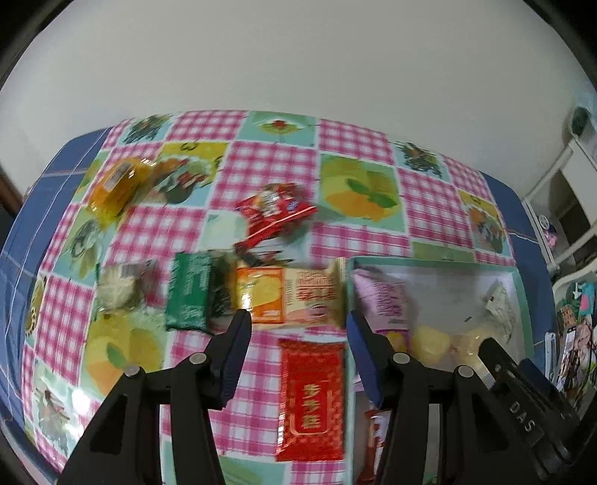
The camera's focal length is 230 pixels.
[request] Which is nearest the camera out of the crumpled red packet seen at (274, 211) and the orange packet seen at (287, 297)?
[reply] That's the orange packet.
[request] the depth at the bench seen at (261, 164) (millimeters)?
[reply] Its depth is about 279 millimeters.
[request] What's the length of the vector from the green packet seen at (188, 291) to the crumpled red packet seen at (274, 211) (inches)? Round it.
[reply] roughly 4 inches
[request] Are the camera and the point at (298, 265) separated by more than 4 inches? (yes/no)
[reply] yes
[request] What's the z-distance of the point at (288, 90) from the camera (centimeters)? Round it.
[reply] The point at (288, 90) sits about 30 centimeters away.
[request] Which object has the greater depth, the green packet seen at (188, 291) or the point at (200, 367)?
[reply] The green packet seen at (188, 291) is farther.
